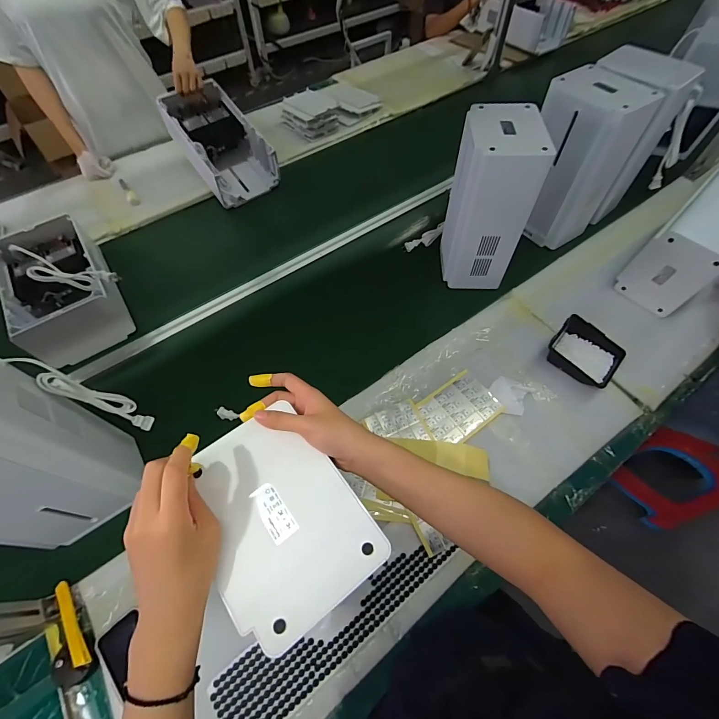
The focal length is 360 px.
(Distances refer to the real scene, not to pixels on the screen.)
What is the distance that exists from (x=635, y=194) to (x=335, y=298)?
3.040 feet

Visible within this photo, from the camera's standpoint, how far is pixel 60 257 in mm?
895

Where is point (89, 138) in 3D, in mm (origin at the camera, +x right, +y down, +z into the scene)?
(-892, -730, 1192)

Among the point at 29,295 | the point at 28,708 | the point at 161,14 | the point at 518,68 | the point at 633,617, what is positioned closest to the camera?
the point at 633,617

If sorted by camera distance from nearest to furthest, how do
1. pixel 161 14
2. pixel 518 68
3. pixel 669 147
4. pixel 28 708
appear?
pixel 28 708 < pixel 669 147 < pixel 161 14 < pixel 518 68

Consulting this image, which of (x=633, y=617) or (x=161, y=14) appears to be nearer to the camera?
(x=633, y=617)

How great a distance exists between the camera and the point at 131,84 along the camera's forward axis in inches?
44.64

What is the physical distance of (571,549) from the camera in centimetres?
32.9

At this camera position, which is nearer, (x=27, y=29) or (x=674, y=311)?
(x=674, y=311)

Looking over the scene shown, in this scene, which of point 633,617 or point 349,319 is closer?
point 633,617

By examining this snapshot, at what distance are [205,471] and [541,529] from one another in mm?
330

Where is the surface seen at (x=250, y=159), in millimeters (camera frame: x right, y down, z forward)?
(-354, -650, 1173)

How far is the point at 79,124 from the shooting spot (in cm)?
115.4

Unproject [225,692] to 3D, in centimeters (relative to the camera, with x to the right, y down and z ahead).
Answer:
(-20.2, 50.1, 54.2)

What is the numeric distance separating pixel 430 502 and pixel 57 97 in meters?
1.574

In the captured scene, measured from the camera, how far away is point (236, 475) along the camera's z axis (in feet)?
1.190

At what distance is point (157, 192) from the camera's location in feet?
3.940

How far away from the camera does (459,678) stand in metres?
0.376

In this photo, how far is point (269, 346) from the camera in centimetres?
96.0

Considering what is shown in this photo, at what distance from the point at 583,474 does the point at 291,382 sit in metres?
0.639

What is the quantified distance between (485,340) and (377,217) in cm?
51.8

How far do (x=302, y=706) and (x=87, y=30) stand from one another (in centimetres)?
163.3

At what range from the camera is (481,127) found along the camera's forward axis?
70.2 centimetres
